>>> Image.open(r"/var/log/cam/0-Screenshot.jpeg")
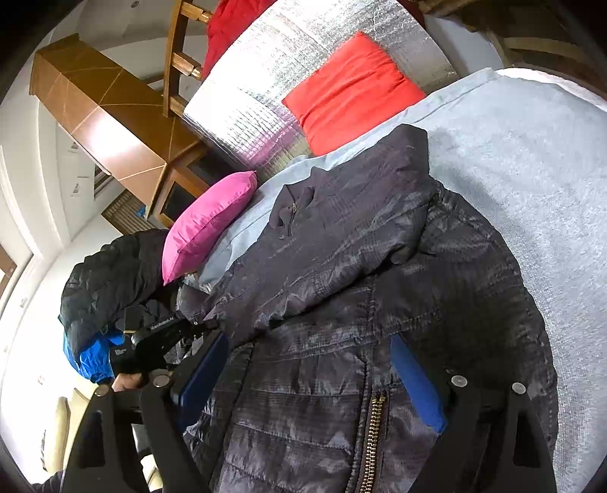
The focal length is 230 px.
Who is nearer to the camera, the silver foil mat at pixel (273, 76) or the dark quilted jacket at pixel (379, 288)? The dark quilted jacket.
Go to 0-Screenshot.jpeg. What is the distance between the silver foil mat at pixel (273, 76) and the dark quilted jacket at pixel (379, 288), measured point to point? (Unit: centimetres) It's about 89.8 centimetres.
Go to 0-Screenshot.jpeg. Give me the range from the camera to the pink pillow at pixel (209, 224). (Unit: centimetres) I'd estimate 59.9 centimetres.
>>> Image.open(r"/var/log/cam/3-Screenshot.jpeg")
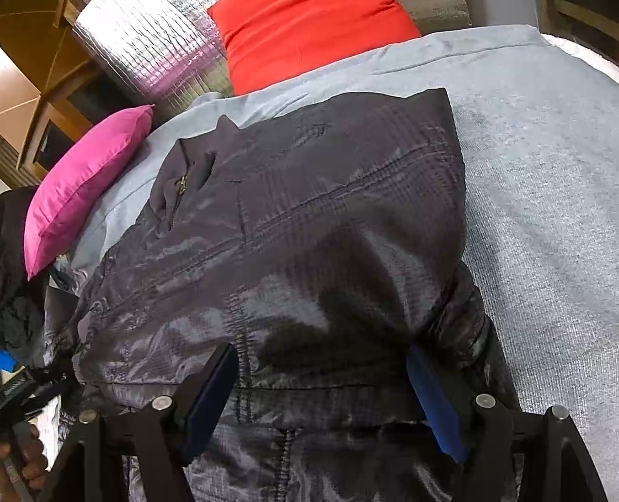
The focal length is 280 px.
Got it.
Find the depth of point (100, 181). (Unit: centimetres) Point (100, 181) sits about 41.5 centimetres away.
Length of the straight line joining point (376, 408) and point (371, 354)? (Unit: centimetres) I get 2.6 centimetres.
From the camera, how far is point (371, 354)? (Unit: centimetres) 11.9 centimetres, roughly.
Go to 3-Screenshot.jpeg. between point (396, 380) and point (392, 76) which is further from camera It's point (392, 76).
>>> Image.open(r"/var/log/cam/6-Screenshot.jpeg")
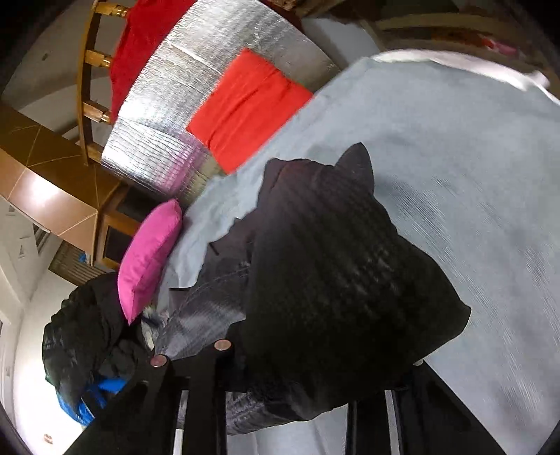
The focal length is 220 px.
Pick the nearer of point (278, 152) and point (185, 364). Point (185, 364) is the nearer one.
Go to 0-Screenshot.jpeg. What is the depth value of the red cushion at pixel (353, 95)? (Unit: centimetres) 54.6 centimetres.
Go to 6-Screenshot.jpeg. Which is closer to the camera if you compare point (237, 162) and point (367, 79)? That would be point (367, 79).
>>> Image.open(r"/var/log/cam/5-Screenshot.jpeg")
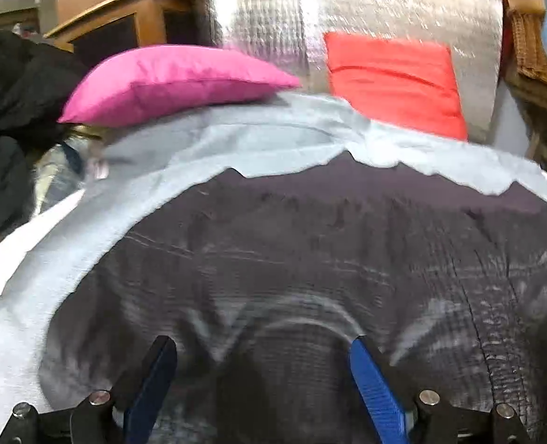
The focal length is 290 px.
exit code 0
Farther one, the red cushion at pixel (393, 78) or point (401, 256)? The red cushion at pixel (393, 78) is deeper.
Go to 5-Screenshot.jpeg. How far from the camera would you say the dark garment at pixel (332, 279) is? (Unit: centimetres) Its depth is about 17.1 centimetres.
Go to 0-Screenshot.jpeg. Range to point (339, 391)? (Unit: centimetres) Roughly 14.1 centimetres.
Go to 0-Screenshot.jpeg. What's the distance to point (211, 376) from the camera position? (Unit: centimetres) Close to 8.7 centimetres.
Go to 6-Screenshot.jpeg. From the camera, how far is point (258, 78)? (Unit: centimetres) About 53.1 centimetres.
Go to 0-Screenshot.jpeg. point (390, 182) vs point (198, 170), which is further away point (198, 170)
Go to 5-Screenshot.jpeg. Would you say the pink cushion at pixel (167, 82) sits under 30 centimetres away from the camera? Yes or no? no
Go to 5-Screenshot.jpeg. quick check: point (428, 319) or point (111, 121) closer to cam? Point (428, 319) is closer.
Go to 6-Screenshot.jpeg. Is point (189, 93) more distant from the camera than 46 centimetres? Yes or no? yes
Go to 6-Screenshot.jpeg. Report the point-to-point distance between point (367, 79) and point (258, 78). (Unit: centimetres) 39.3 centimetres or so.
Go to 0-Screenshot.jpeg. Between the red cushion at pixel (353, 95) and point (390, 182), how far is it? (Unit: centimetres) ~54.8 centimetres
